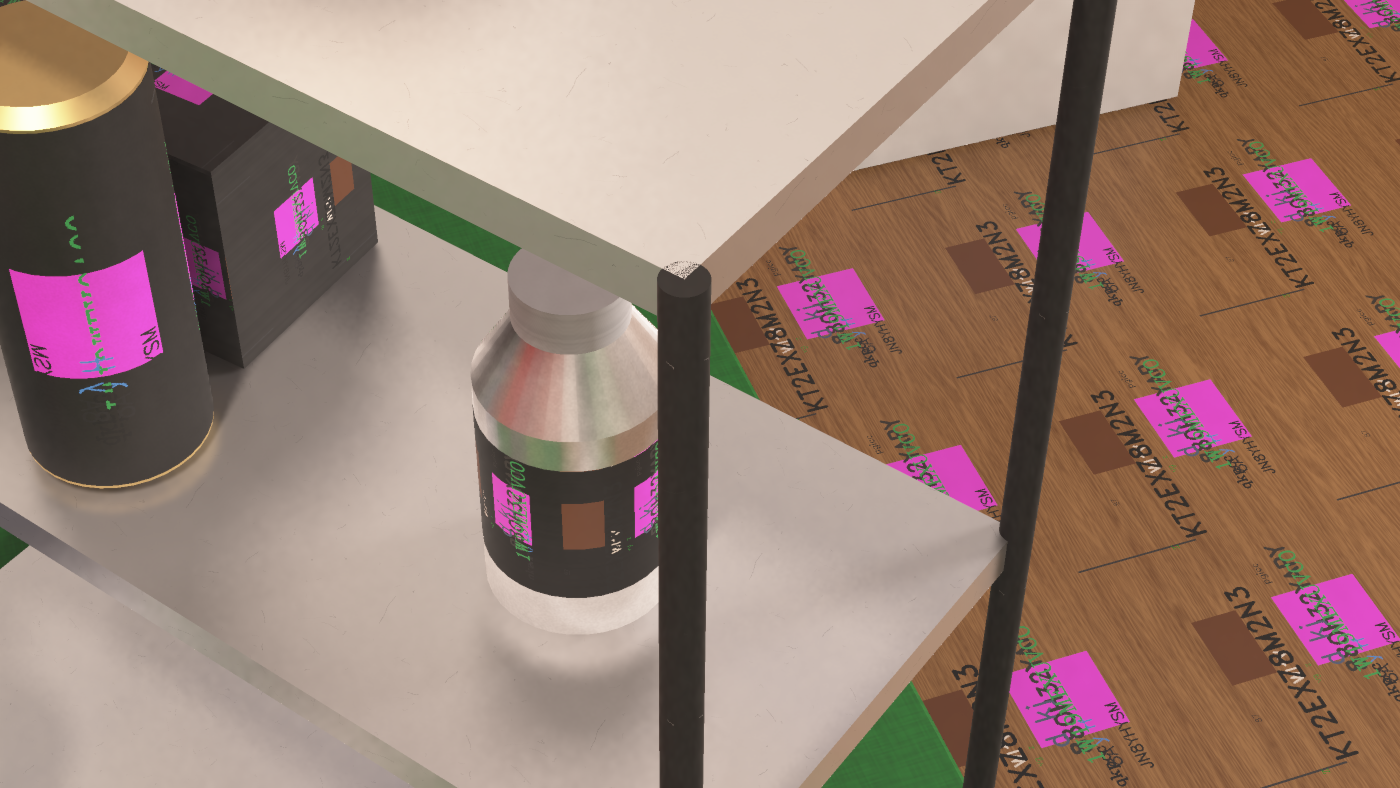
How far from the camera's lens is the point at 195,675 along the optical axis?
2.958 ft

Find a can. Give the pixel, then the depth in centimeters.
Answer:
(93, 261), 62.3 centimeters

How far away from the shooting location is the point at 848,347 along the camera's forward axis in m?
2.01

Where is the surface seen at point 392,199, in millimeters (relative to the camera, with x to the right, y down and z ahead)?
(-140, -88, 1114)

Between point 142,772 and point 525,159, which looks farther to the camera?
point 142,772

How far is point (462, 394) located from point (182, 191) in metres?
0.10

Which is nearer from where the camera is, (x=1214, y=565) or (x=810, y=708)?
(x=810, y=708)

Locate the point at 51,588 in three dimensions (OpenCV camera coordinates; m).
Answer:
(-0.247, 0.074, 0.931)

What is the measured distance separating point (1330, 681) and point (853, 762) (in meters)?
0.96

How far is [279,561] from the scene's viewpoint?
66.6 cm

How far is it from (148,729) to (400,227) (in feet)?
0.77

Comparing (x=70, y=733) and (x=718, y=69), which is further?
(x=70, y=733)

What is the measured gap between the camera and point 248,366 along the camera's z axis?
720 millimetres

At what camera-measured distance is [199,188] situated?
0.67m

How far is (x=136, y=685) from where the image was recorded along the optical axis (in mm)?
898

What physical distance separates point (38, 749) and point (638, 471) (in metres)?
0.36

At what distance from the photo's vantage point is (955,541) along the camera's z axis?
26.51 inches

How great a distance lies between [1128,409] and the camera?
196.3cm
